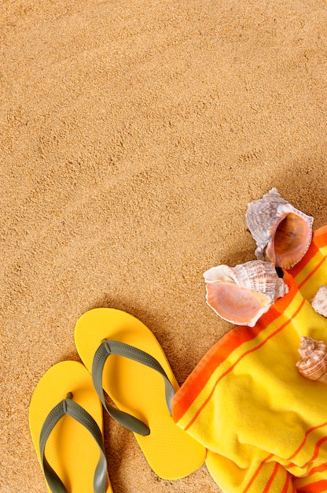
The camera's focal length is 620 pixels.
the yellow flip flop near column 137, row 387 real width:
107 mm.
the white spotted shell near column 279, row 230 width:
80 mm.
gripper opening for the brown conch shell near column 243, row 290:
87 mm.
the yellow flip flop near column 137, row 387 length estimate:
268 mm.
